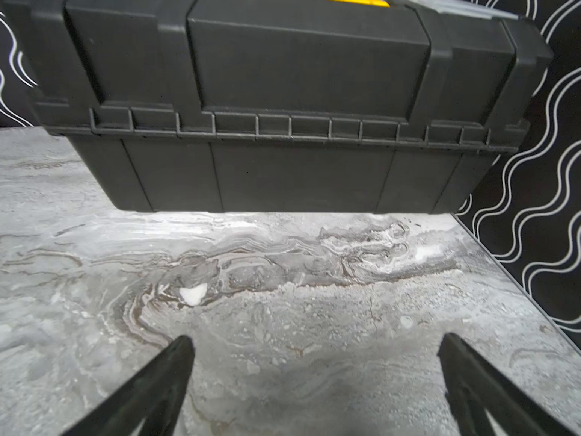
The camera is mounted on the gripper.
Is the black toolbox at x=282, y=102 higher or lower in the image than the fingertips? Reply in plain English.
The black toolbox at x=282, y=102 is higher in the image.
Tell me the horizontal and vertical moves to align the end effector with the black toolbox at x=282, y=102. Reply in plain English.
To line the gripper up with the black toolbox at x=282, y=102, it should move 3.2 cm to the left and 6.7 cm up.
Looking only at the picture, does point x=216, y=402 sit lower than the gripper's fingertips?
Yes.
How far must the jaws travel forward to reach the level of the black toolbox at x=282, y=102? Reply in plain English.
The forward offset of the black toolbox at x=282, y=102 from the gripper's fingertips along the tool axis is 15.2 cm.
